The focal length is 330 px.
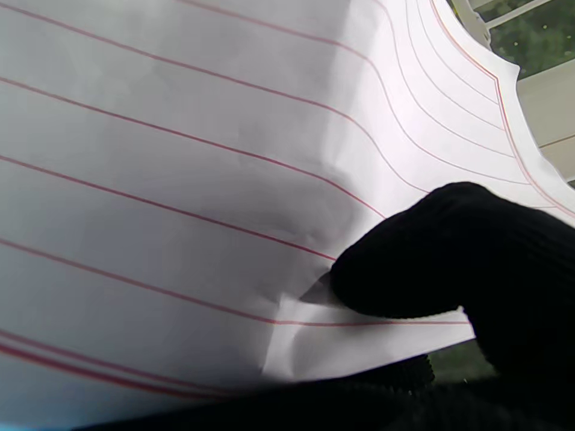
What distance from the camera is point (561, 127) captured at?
1.233ft

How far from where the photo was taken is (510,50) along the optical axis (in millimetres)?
410

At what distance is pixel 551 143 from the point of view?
0.38m

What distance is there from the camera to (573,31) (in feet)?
1.26

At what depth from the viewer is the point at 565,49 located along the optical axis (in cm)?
38.6

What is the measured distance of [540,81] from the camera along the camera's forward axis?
391 millimetres

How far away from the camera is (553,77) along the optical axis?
1.264 ft

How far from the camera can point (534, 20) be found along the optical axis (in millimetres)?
403
